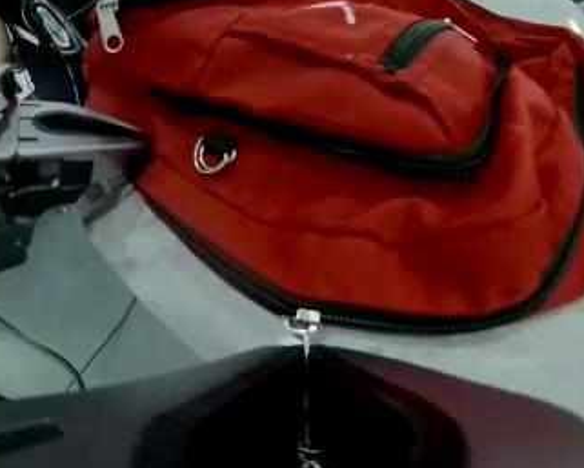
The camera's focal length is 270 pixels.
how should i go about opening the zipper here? hold the fabric steady and pull gently along the track
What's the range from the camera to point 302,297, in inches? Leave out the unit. 5.3
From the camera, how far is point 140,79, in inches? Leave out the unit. 6.6
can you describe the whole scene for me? a red bag with black zippers and a metal ring lies on a pale, light surface. dark gripper jaws come in from the bottom and seem to be at a zipper pull, while another robotic-looking gripper reaches in from the left. there are some dark cables over on the left side too.
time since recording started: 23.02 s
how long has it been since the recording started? it's been 23.02 seconds.
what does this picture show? it's a close-up of a red zippered bag on a light surface with robot grippers around it.
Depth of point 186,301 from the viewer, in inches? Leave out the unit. 6.2
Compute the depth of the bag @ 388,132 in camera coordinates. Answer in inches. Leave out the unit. 4.9
